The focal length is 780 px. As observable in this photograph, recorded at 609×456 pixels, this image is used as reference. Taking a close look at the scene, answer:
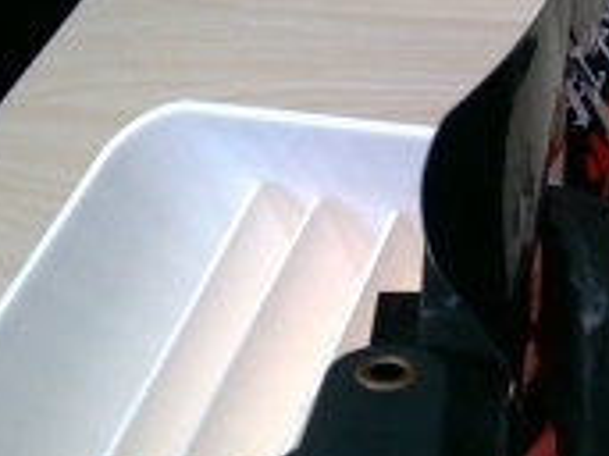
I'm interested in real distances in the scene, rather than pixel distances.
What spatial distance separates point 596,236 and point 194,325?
6.82 inches

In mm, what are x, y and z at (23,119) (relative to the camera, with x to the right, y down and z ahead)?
(-156, -62, 469)

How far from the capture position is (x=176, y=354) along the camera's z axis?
0.780 feet

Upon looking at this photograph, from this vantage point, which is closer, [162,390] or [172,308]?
[162,390]

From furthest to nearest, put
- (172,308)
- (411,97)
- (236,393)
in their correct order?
1. (411,97)
2. (172,308)
3. (236,393)

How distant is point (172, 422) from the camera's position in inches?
9.15

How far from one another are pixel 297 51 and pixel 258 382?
0.680 feet

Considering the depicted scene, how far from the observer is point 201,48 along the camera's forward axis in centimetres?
42.8

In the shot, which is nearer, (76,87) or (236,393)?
(236,393)

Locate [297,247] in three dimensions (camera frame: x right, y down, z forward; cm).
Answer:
(-0.1, 0.6, 24.0)

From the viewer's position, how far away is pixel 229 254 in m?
0.250

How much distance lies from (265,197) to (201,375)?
2.33 inches

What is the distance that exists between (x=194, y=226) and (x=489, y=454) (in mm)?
205

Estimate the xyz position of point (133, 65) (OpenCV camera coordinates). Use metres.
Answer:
(-0.093, -0.090, 0.448)

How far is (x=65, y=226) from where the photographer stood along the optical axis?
247 millimetres

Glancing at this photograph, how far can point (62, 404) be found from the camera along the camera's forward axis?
0.808 feet

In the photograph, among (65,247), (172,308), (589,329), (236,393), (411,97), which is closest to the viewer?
(589,329)

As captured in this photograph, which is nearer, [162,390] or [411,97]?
[162,390]

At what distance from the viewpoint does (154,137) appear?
0.255 m

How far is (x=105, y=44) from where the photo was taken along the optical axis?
1.557 ft

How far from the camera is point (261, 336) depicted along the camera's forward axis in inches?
9.07

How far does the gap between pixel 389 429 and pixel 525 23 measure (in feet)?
0.971

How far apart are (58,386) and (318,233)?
88 mm
